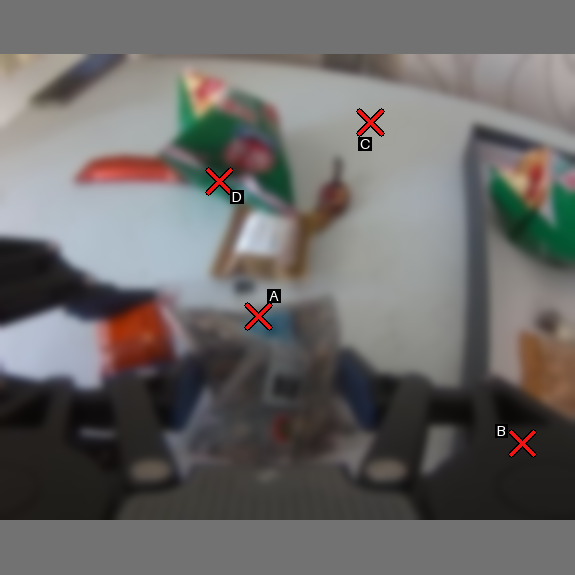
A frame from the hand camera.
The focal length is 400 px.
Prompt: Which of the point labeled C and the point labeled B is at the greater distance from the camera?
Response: the point labeled C

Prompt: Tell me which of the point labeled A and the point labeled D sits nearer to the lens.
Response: the point labeled A

